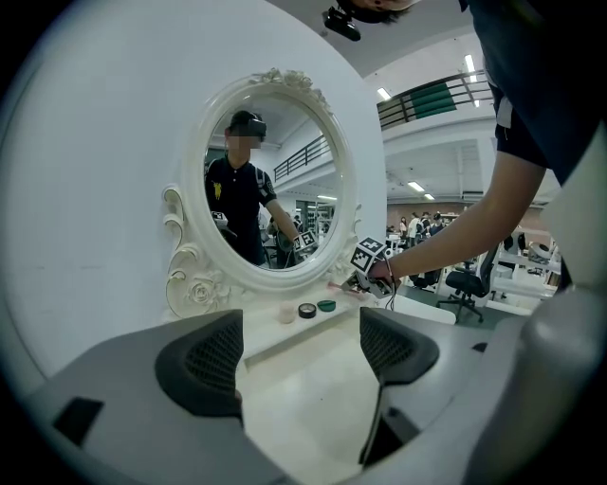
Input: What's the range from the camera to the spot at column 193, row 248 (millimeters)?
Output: 263 mm
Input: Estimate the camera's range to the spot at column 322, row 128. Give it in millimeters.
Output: 462 mm
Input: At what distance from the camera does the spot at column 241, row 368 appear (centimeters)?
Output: 23 cm
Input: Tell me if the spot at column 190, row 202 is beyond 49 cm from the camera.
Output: no
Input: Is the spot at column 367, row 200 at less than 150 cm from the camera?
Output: yes
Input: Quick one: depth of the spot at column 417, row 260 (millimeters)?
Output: 287 mm
